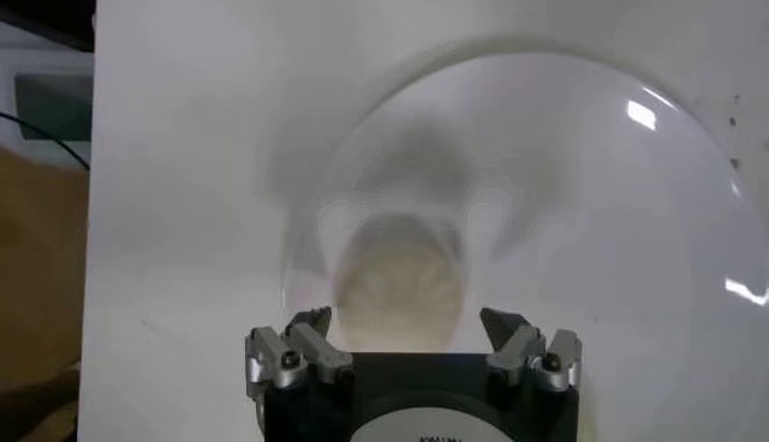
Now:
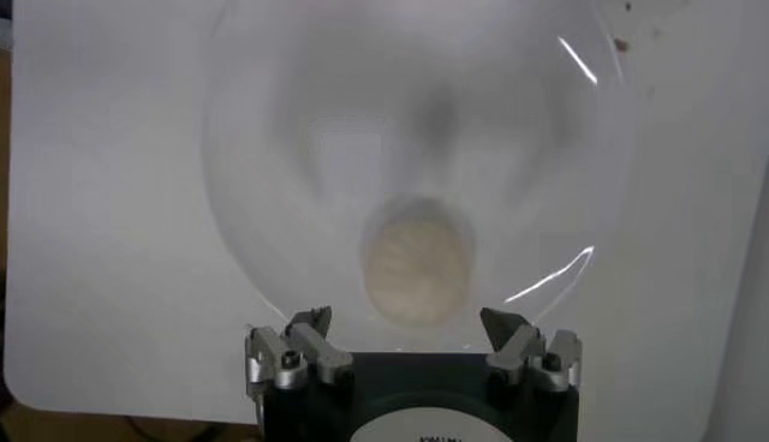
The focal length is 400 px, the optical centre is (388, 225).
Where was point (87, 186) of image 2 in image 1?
[158, 370]
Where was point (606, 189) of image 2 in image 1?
[740, 310]
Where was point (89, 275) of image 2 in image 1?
out of view
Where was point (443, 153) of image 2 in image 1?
[550, 291]
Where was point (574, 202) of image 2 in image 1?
[705, 330]
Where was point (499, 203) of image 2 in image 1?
[618, 341]
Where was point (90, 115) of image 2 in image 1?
[161, 292]
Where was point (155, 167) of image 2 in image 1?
[232, 341]
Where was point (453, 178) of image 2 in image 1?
[564, 318]
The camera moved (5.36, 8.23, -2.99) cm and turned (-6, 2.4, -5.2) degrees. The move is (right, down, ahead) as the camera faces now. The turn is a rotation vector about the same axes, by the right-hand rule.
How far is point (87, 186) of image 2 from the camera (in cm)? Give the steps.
Match in image 1: (158, 370)
Lens distortion: small
Without the rotation = (158, 370) rotated by (6, -2.4, 5.2) degrees = (132, 305)
Shift in y = 305 - 186 = 119 px
Pixels from centre = 305 - 225 = 80 px
Depth = (focal length * move down - pixels from centre * move ahead) / shift = (400 * 8.23 - 80 * (-2.99)) / 119 = (3292 - (-239.2)) / 119 = 3531.2 / 119 = 29.7 cm
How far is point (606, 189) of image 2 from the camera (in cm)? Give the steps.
Match in image 1: (740, 310)
Lens distortion: small
Without the rotation = (740, 310) rotated by (6, -2.4, 5.2) degrees = (698, 294)
Shift in y = 294 - 189 = 105 px
Pixels from centre = 294 - 225 = 69 px
Depth = (focal length * move down - pixels from centre * move ahead) / shift = (400 * 8.23 - 69 * (-2.99)) / 105 = (3292 - (-206.31)) / 105 = 3498.31 / 105 = 33.3 cm
